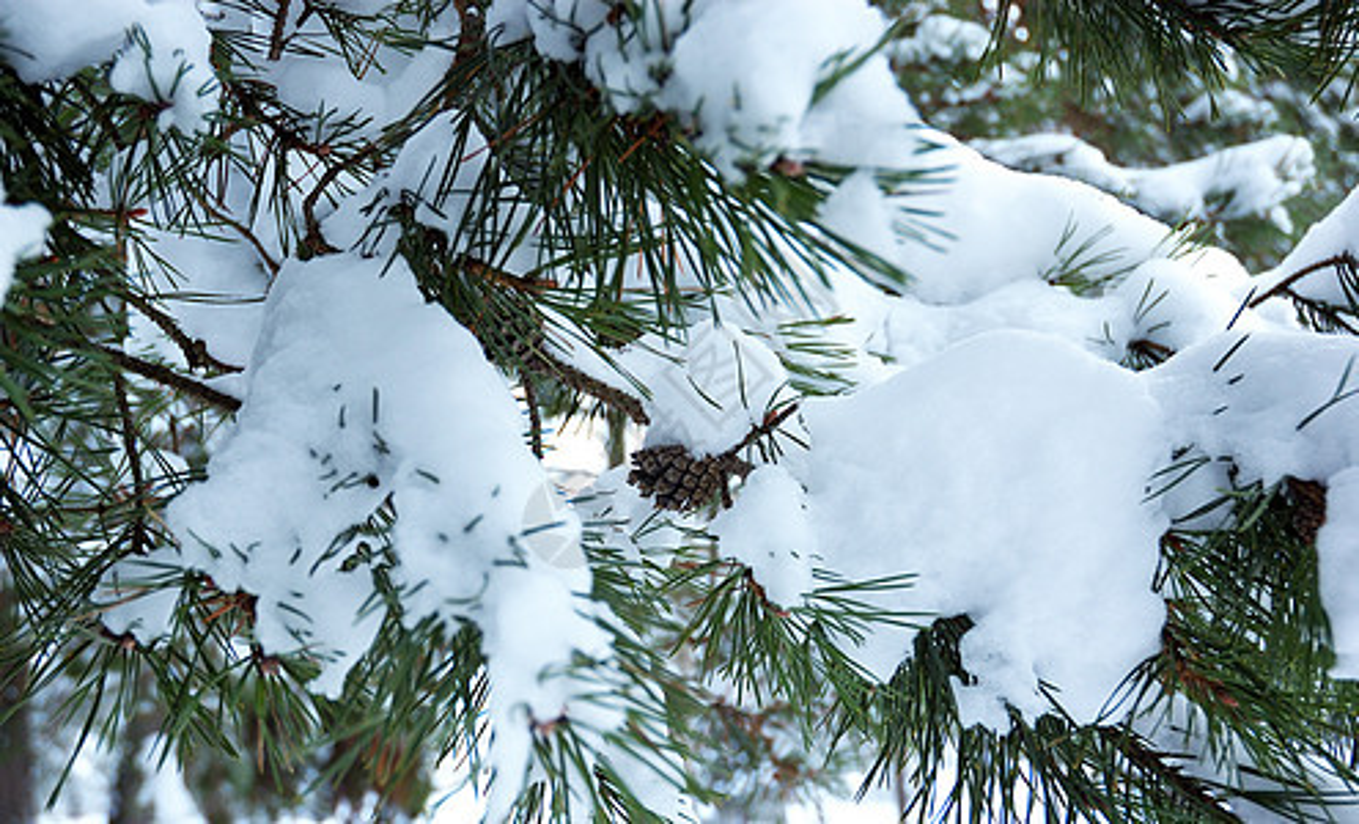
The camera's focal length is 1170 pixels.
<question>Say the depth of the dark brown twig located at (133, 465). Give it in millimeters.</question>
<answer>397 millimeters</answer>
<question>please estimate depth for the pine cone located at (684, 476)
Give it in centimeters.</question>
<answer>44.5 centimeters</answer>
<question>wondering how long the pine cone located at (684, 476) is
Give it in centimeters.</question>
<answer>4.4 centimeters</answer>
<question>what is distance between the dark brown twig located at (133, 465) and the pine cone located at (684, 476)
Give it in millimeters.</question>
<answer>193 millimeters</answer>
